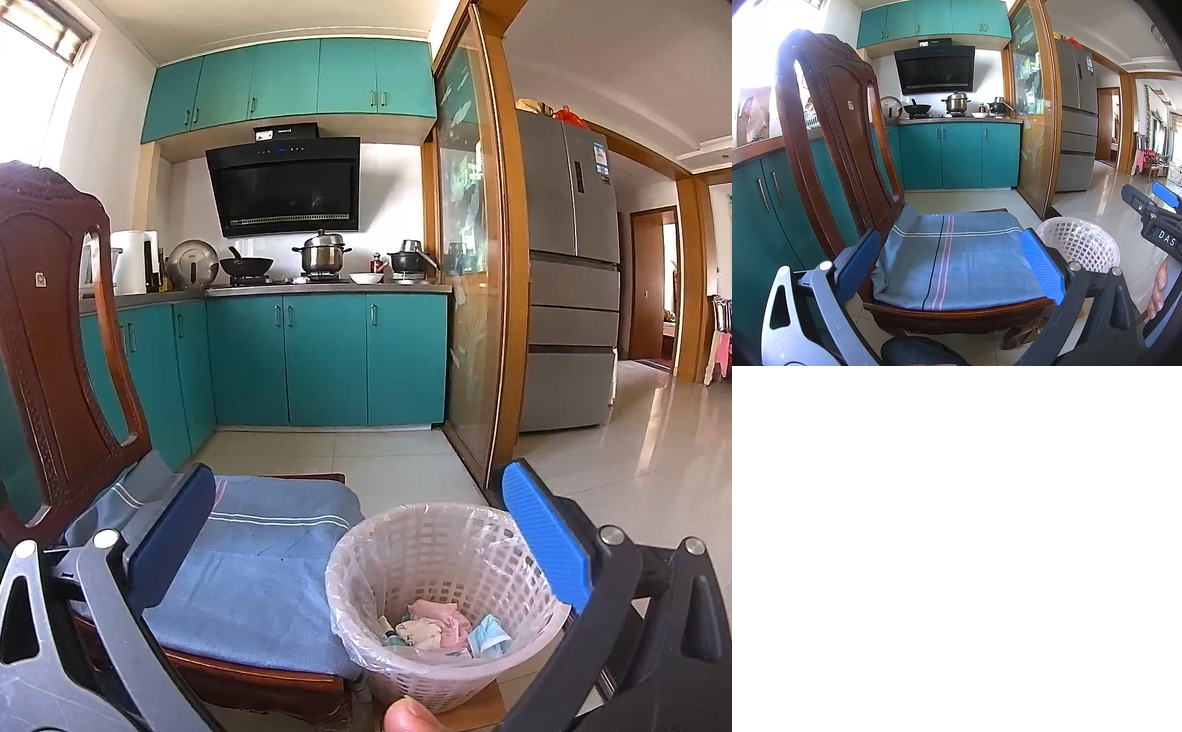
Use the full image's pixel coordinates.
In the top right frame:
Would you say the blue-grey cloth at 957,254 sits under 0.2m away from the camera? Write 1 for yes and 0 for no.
0
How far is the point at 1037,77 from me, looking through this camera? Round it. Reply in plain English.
From where the picture was taken, the point at 1037,77 is about 1.21m away.
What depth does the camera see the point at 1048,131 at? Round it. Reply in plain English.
From where the picture was taken, the point at 1048,131 is about 1.17m away.
